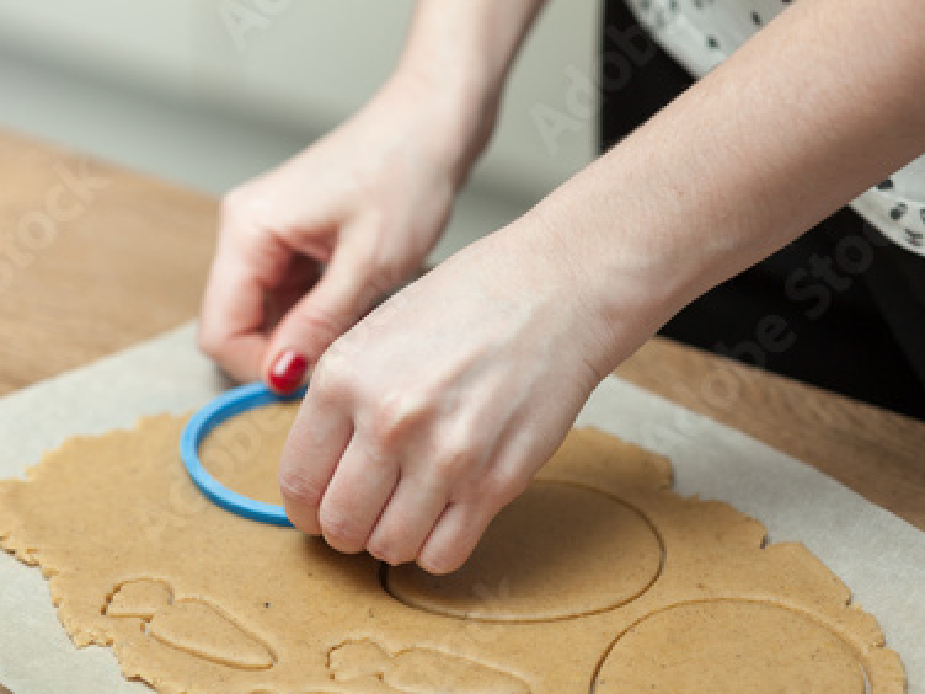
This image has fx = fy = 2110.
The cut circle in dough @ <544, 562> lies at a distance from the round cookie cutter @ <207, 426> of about 5.9 inches.
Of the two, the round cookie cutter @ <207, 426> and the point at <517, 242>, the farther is the round cookie cutter @ <207, 426>.
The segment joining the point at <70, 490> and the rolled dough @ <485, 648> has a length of 6.7 inches.
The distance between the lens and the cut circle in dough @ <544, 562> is 28.8 inches.
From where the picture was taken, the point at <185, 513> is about 30.0 inches away.
